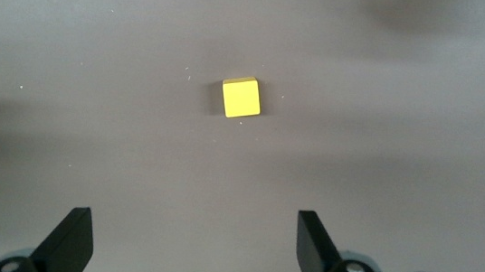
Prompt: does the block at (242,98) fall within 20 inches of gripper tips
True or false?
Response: true

